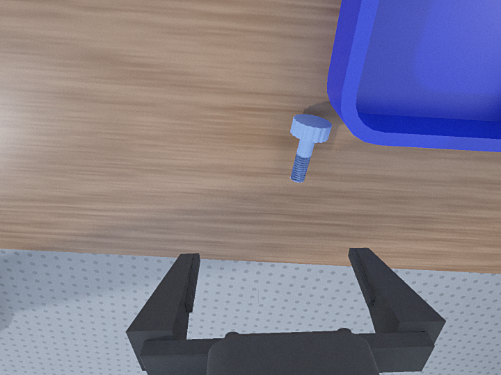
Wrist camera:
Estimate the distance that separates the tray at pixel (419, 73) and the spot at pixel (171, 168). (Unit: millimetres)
136 mm
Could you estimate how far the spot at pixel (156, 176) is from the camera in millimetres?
181 mm
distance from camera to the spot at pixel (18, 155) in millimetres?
175 mm
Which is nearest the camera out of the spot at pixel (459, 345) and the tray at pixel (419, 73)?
The tray at pixel (419, 73)
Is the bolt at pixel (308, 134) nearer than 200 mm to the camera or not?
Yes
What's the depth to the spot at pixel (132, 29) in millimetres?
141 mm
